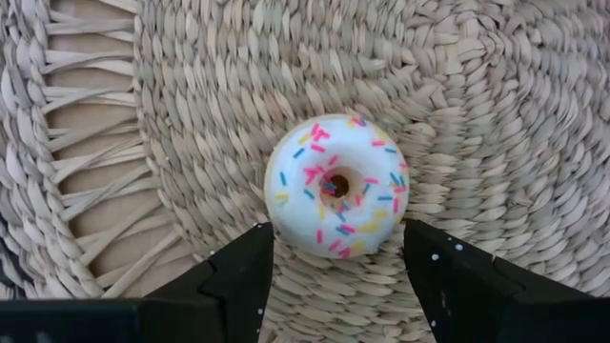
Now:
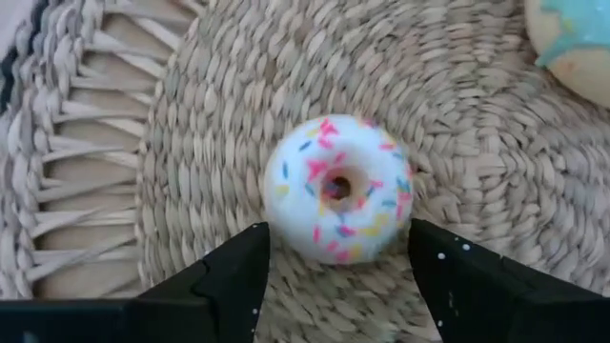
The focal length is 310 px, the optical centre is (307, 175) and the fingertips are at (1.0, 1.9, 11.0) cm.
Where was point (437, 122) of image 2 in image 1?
[415, 14]
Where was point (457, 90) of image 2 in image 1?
out of view
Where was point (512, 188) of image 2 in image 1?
[492, 67]
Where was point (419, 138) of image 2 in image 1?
[400, 33]
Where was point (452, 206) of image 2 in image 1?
[437, 93]
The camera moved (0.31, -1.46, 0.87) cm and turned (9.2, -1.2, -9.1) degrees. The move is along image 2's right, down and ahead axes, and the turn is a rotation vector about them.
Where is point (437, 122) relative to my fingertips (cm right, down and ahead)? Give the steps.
Match in image 1: (415, 14)
Lens distortion: small
With the camera's turn undone = (415, 14) rotated by (-9.2, 1.2, 9.1) degrees = (434, 90)
Shift in y = 90 - 122 = -32 px
Pixels from centre = 90 - 175 = -85 px
Depth = (focal length × move down - pixels from centre × move ahead) / shift = (310 × (-1.46) - (-85) × 0.87) / (-32) = (-452.6 - (-73.95)) / (-32) = -378.65 / (-32) = 11.8 cm
Right of the camera = (x - centre x) × depth / focal length = (437 - 307) × 11.8 / 310 = 4.9 cm
Down from the camera = (y - centre y) × depth / focal length = (122 - 175) × 11.8 / 310 = -2.0 cm
From the fingertips = (right, down, depth) - fingertips = (4.9, -2.0, 11.8) - (1.0, 1.9, 11.0) = (3.9, -3.9, 0.8) cm
Would closing now pinch that exact spot? no
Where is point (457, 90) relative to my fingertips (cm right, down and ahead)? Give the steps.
Match in image 1: out of view, so can't triangulate
Estimated depth ≈ 11.9 cm
Right of the camera = (x - centre x) × depth / focal length = (457 - 307) × 11.9 / 310 = 5.8 cm
Down from the camera = (y - centre y) × depth / focal length = (90 - 175) × 11.9 / 310 = -3.3 cm
From the fingertips = (right, down, depth) - fingertips = (5.8, -3.3, 11.9) - (1.0, 1.9, 11.0) = (4.8, -5.2, 0.9) cm
Would closing now pinch that exact spot? no
